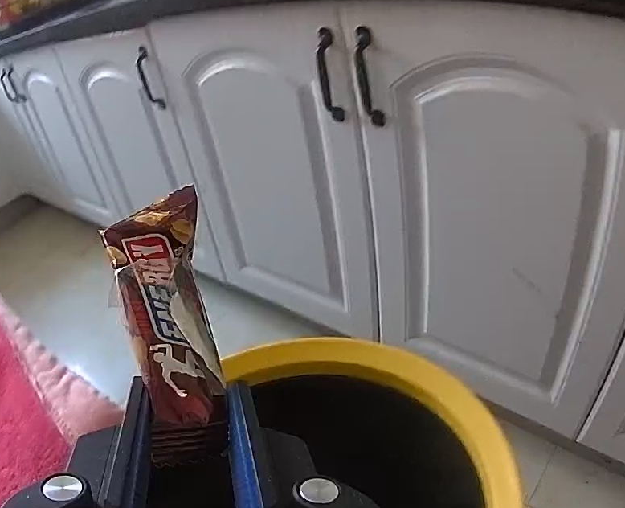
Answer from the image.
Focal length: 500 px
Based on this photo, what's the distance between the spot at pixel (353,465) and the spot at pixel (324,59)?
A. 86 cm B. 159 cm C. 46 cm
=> C
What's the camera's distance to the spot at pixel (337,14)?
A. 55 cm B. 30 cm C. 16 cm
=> A
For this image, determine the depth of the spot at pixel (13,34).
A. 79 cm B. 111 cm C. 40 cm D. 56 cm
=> B
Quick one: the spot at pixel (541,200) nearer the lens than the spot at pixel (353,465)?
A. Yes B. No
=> B
